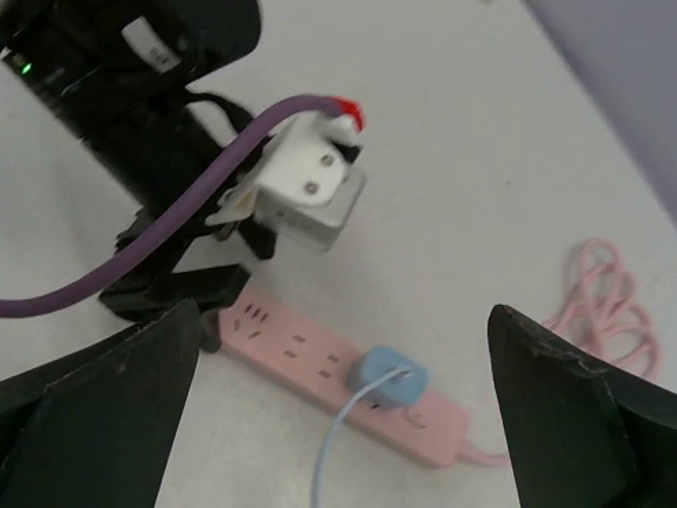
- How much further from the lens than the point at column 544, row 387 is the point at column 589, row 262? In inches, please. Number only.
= 15.7
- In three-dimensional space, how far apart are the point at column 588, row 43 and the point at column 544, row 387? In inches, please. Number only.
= 24.0
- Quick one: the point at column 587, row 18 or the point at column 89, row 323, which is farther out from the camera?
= point at column 587, row 18
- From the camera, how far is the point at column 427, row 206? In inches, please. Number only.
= 19.2
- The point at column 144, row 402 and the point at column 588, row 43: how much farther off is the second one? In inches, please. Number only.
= 18.8
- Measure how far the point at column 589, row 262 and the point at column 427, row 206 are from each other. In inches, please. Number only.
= 6.6
